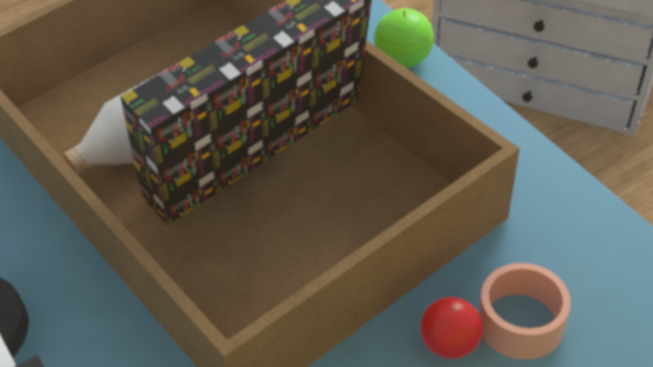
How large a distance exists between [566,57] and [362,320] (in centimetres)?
150.3

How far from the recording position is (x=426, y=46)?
1.248 meters

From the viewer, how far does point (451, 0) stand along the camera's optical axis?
2.346m

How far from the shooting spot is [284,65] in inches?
39.42

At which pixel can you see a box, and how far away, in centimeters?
(247,95), 99.2 centimeters

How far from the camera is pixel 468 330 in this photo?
36.99 inches

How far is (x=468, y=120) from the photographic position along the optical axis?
1045 millimetres

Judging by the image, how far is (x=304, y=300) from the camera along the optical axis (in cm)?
89.2

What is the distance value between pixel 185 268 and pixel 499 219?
37.3 cm

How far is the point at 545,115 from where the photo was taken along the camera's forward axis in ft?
8.137

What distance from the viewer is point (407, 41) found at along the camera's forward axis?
1.234 m

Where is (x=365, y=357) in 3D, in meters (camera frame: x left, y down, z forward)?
(-0.042, 0.187, 0.983)

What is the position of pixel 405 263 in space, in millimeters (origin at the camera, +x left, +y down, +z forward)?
(-85, 86, 990)

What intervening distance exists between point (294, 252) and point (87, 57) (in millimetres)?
459
